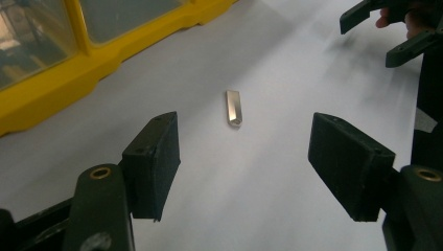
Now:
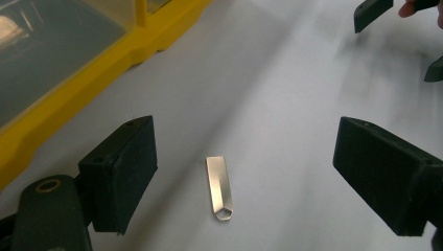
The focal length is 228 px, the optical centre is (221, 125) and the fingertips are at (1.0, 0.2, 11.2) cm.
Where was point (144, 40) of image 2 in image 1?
[194, 11]
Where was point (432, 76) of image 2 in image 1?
[391, 62]
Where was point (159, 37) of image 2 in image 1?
[203, 12]
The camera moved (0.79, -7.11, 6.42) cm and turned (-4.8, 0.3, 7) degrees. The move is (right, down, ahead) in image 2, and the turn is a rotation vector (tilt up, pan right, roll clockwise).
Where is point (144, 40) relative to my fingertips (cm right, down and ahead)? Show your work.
In image 1: (194, 11)
Lens distortion: small
With the camera's turn undone = (194, 11) rotated by (4.8, -0.3, -7) degrees = (176, -10)
Shift in y = -10 - 40 = -50 px
Pixels from centre = -10 - 125 = -135 px
Depth = (focal length × move down - pixels from centre × move ahead) / shift = (228 × (-7.11) - (-135) × 6.42) / (-50) = (-1621.08 - (-866.7)) / (-50) = -754.38 / (-50) = 15.1 cm
Right of the camera = (x - centre x) × depth / focal length = (144 - 221) × 15.1 / 228 = -5.1 cm
Down from the camera = (y - centre y) × depth / focal length = (40 - 125) × 15.1 / 228 = -5.6 cm
Offset = (right, down, depth) - fingertips = (-5.1, -5.6, 15.1) - (1.0, 0.2, 11.2) = (-6.1, -5.8, 3.9) cm
Is that point where the fingertips would close? no
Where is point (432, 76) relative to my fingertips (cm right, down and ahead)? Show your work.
In image 1: (391, 62)
Lens distortion: small
With the camera's turn undone = (391, 62) rotated by (4.8, -0.3, -7) degrees = (384, 20)
Shift in y = 20 - 76 = -56 px
Pixels from centre = 20 - 125 = -105 px
Depth = (focal length × move down - pixels from centre × move ahead) / shift = (228 × (-7.11) - (-105) × 6.42) / (-56) = (-1621.08 - (-674.1)) / (-56) = -946.98 / (-56) = 16.9 cm
Right of the camera ≈ 15.8 cm
Down from the camera ≈ -3.7 cm
Offset = (right, down, depth) - fingertips = (15.8, -3.7, 16.9) - (1.0, 0.2, 11.2) = (14.8, -3.9, 5.7) cm
Is that point where the fingertips would close? no
